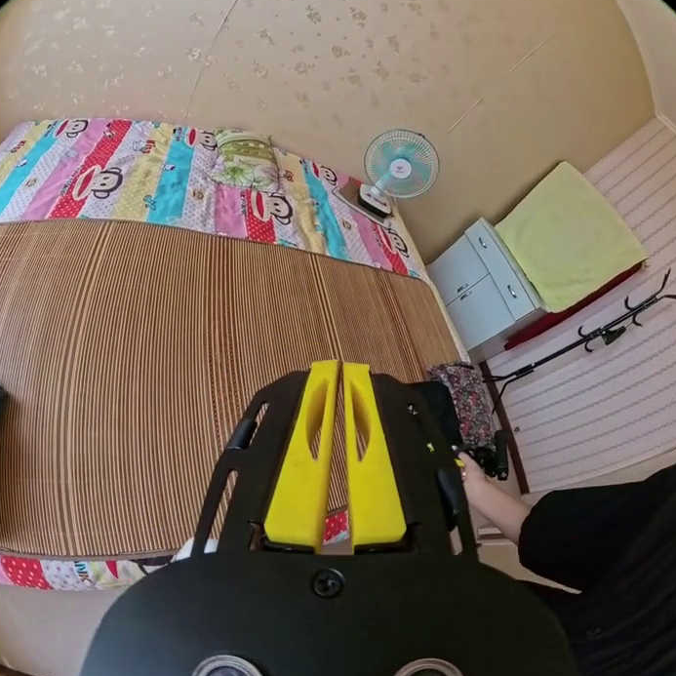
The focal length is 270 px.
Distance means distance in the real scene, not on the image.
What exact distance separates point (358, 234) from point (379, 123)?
2.347 ft

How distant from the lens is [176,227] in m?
0.70

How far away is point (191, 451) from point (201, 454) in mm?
20

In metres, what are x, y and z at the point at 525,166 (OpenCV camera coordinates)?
(1.387, -1.340, 1.568)

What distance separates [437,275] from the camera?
229.9 cm

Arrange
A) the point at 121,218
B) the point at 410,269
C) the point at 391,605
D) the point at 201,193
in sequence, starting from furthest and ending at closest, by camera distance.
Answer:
the point at 410,269
the point at 201,193
the point at 121,218
the point at 391,605

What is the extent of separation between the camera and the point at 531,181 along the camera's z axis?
1.70m

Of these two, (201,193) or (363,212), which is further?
(363,212)

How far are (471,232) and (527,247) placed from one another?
0.47 m

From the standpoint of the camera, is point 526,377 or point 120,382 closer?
point 120,382

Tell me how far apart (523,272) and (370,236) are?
1.35 metres

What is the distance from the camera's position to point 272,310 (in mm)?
737

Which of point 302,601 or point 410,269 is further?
point 410,269

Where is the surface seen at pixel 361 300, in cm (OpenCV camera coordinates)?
(8.2, -13.0, 96.0)

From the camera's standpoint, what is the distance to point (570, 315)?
1.64 metres

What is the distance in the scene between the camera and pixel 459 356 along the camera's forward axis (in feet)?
3.62

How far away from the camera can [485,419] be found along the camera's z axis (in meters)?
0.91

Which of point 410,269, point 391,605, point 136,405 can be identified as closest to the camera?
point 391,605

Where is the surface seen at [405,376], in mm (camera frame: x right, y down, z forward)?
(223, 124, 884)

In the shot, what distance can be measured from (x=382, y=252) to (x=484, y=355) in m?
1.59

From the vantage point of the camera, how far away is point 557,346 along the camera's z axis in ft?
5.66

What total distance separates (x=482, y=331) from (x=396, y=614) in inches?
85.57

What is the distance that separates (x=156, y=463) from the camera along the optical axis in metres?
0.40
